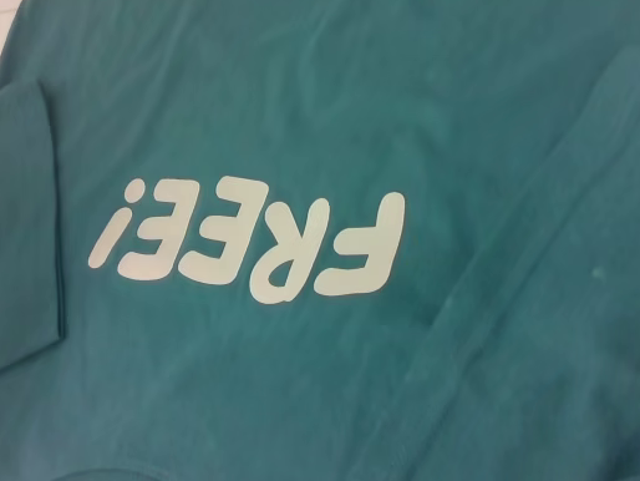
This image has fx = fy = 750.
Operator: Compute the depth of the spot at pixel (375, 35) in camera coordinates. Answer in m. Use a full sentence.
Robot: The z-distance from the camera to the spot at pixel (375, 35) is 0.335 m.
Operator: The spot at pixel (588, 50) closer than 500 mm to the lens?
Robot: Yes
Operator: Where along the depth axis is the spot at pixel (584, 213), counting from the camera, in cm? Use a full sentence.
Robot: Measured from the camera, the spot at pixel (584, 213) is 25.1 cm away.
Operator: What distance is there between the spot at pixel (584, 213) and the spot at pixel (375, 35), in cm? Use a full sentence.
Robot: The spot at pixel (375, 35) lies at a distance from the spot at pixel (584, 213) of about 13.3 cm.
